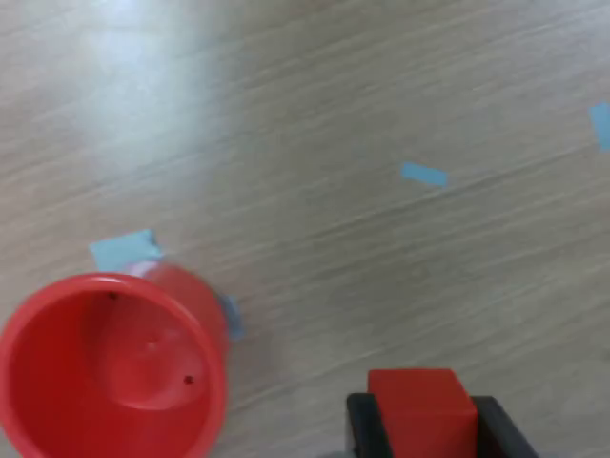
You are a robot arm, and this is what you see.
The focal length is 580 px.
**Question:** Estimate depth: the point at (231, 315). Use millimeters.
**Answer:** 310 mm.

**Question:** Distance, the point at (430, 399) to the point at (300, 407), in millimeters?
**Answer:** 178 mm.

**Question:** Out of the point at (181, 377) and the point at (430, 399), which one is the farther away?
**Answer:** The point at (181, 377).

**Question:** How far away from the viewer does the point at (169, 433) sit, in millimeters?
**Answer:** 280 mm.

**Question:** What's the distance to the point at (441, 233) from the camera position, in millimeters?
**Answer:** 303 mm.

